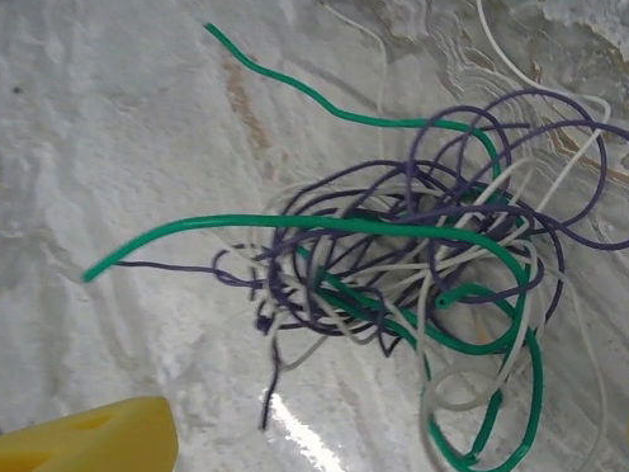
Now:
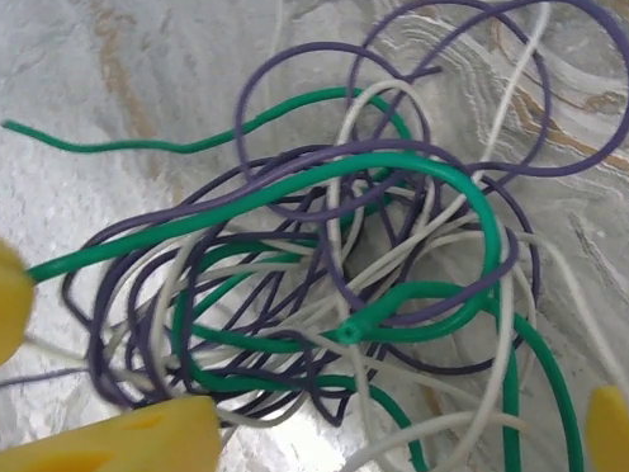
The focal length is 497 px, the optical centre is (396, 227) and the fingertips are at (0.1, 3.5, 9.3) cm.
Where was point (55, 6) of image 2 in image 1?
[189, 45]
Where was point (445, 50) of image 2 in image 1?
[509, 100]
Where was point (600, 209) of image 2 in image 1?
[610, 210]
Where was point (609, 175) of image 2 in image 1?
[617, 186]
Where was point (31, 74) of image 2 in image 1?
[167, 96]
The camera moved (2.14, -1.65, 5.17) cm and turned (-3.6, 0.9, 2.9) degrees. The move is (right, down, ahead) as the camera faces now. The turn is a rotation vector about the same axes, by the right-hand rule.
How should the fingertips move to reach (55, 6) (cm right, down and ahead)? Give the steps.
Match in image 1: (189, 45)
Lens distortion: small
With the camera's turn undone = (189, 45) rotated by (3.6, -0.9, -2.9) degrees = (164, 19)
Disparity in x = 164 − 55 = 109 px
Pixels from centre = 164 − 396 = -232 px
Depth = (focal length × move right − pixels from centre × move ahead) / disparity = (497 × 2.14 − (-232) × 5.17) / 109 = (1063.58 − (-1199.44)) / 109 = 2263.02 / 109 = 20.8 cm
Right of the camera ≈ -14.5 cm
Down from the camera ≈ -9.3 cm
From the fingertips = (right, down, depth) − fingertips = (-14.5, -9.3, 20.8) − (0.1, 3.5, 9.3) = (-14.6, -12.8, 11.5) cm
Between the fingers? no
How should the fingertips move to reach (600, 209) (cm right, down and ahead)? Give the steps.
Match in image 1: (610, 210)
Lens distortion: small
With the camera's turn undone = (610, 210) rotated by (3.6, -0.9, -2.9) degrees = (600, 168)
Disparity in y = 168 − 209 = -41 px
Pixels from centre = 168 − 227 = -59 px
Depth = (focal length × move down − pixels from centre × move ahead) / disparity = (497 × (-1.65) − (-59) × 5.17) / (-41) = (-820.05 − (-305.03)) / (-41) = -515.02 / (-41) = 12.6 cm
Right of the camera = (x − centre x) × depth / focal length = (600 − 396) × 12.6 / 497 = 5.2 cm
Down from the camera = (y − centre y) × depth / focal length = (209 − 227) × 12.6 / 497 = -0.5 cm
From the fingertips = (right, down, depth) − fingertips = (5.2, -0.5, 12.6) − (0.1, 3.5, 9.3) = (5.1, -4.0, 3.3) cm
Between the fingers? no
